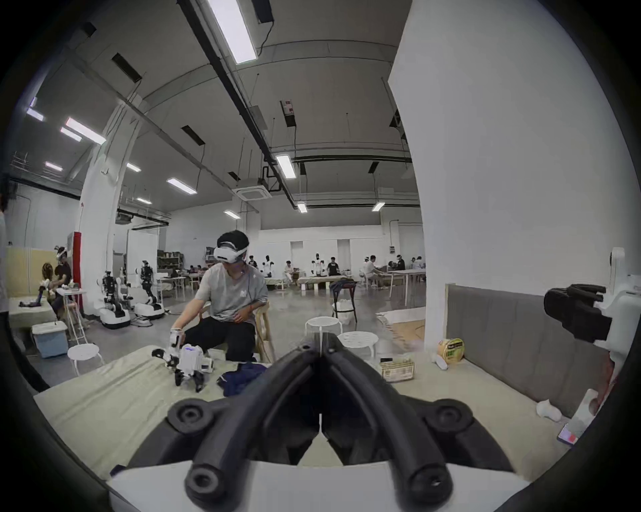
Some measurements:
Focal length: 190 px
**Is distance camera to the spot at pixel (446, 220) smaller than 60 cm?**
no

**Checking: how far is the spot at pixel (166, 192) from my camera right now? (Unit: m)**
Somewhere near 7.328 m.

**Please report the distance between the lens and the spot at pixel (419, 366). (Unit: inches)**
The depth is 29.8 in.

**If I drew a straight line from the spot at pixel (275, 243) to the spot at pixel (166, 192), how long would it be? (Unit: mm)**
I get 6587 mm.

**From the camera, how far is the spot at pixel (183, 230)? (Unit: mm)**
It's roughly 8429 mm from the lens.

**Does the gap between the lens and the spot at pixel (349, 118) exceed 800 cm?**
no

